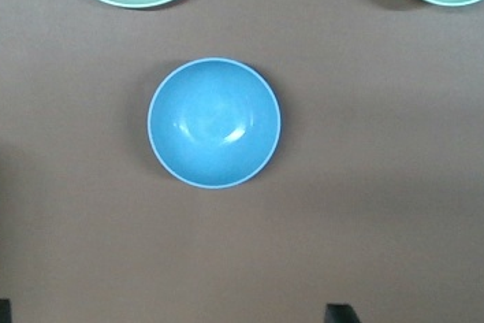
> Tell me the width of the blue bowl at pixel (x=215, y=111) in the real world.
5.4 inches
